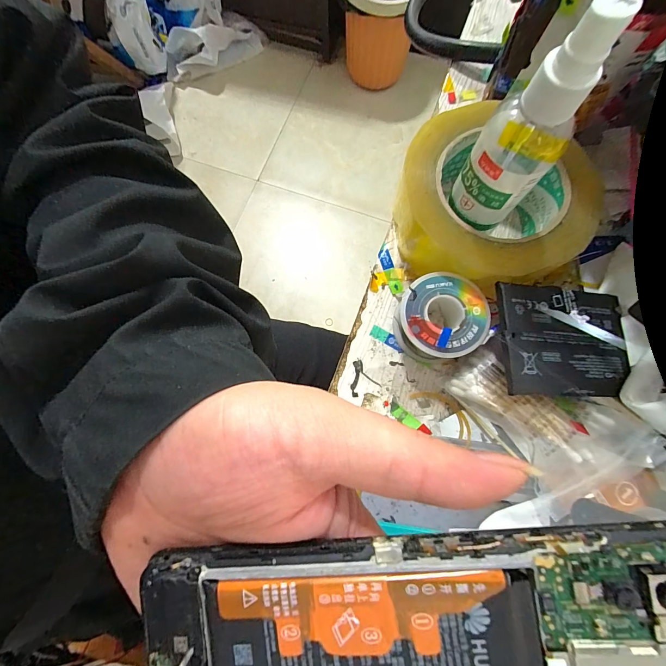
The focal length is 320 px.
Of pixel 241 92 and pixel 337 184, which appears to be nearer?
pixel 337 184

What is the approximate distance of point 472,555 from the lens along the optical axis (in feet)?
0.278

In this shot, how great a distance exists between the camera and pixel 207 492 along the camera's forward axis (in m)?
0.085

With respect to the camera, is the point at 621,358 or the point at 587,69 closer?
the point at 587,69

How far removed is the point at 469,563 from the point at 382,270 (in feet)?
0.613

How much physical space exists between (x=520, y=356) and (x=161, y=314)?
0.590 ft

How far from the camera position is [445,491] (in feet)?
0.273

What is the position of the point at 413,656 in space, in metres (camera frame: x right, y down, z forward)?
(0.021, 0.084, 0.083)

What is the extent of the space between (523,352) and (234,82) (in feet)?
5.154

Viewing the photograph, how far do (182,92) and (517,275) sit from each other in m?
1.465

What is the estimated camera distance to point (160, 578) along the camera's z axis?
0.095 metres

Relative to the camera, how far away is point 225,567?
93mm

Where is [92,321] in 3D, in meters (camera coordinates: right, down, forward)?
(-0.081, -0.004, 0.107)

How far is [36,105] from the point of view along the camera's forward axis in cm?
15.3

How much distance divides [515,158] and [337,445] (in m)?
0.159

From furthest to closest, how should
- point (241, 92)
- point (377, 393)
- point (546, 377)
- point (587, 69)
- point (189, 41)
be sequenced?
point (241, 92) > point (189, 41) > point (377, 393) > point (546, 377) > point (587, 69)

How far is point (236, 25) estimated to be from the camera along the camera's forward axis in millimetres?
1169

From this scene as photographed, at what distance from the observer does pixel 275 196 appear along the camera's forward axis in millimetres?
1121

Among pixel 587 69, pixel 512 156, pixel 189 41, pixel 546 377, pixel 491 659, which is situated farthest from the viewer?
pixel 189 41

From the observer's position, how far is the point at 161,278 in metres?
0.119

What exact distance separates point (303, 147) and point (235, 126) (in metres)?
0.283

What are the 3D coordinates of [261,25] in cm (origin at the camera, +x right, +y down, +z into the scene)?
(-26.6, -115.1, 119.3)

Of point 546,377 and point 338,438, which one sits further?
point 546,377
